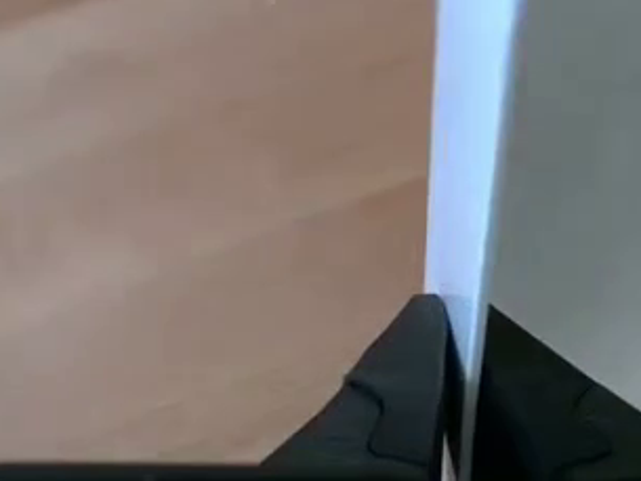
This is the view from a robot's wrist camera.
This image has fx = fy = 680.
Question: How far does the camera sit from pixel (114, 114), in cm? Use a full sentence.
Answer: Along the camera's viewing axis, pixel (114, 114) is 22.5 centimetres out.

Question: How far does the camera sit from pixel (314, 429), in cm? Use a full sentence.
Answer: Along the camera's viewing axis, pixel (314, 429) is 6.6 centimetres out.

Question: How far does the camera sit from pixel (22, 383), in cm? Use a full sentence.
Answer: Along the camera's viewing axis, pixel (22, 383) is 24.5 centimetres out.

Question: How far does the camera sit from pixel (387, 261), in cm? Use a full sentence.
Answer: Along the camera's viewing axis, pixel (387, 261) is 23.5 centimetres out.

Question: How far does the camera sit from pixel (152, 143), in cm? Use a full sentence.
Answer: Along the camera's viewing axis, pixel (152, 143) is 22.7 centimetres out.

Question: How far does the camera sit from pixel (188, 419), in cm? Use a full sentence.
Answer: Along the camera's viewing axis, pixel (188, 419) is 24.9 centimetres out.

